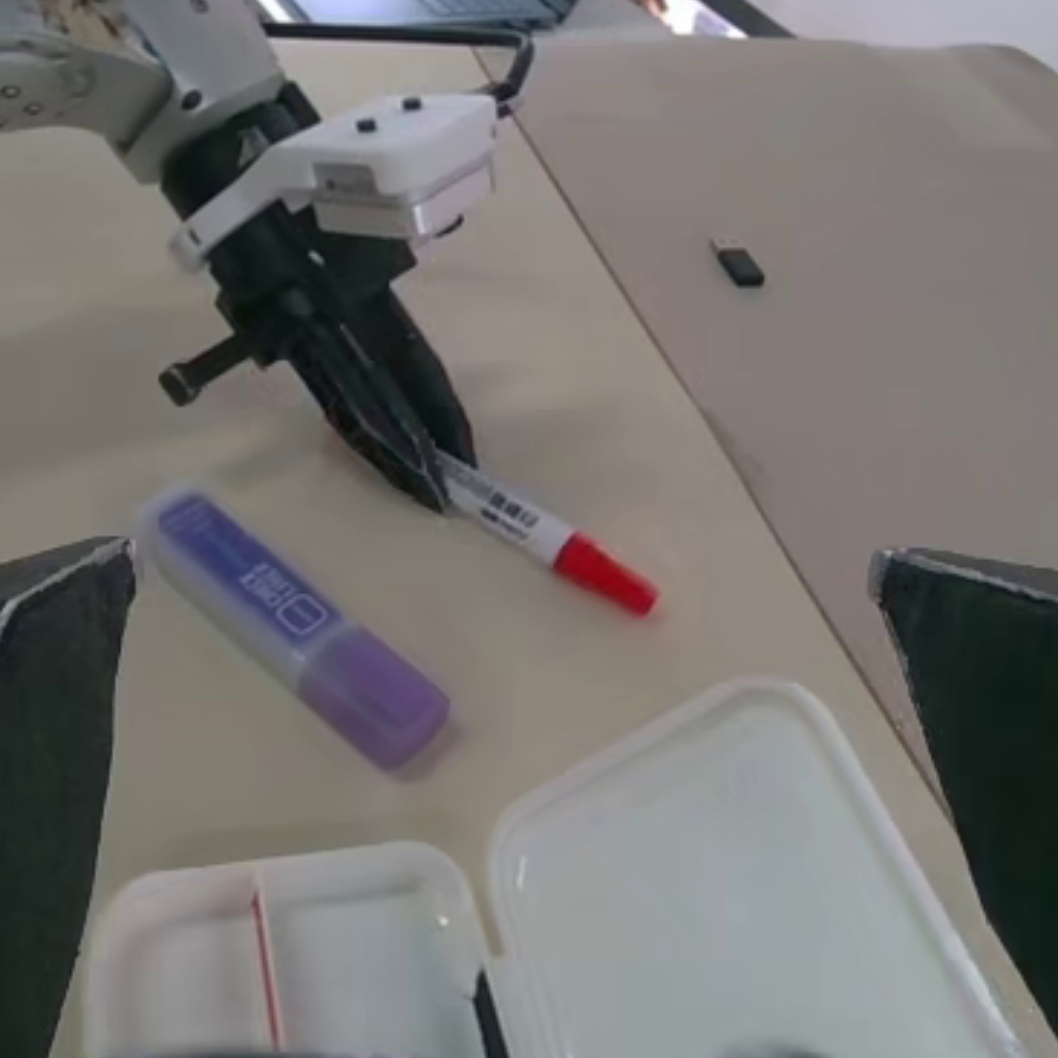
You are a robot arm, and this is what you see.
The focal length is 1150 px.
closest to cam between the red marker at (x=560, y=546) and the purple highlighter at (x=341, y=670)?
Answer: Pretty sure it's the purple highlighter.
Find the distance between the purple highlighter at (x=341, y=670) and the red marker at (x=560, y=546).
Answer: The distance is about 3.4 in.
Does the purple highlighter at (x=341, y=670) stretch wider than 2 in?
Answer: No
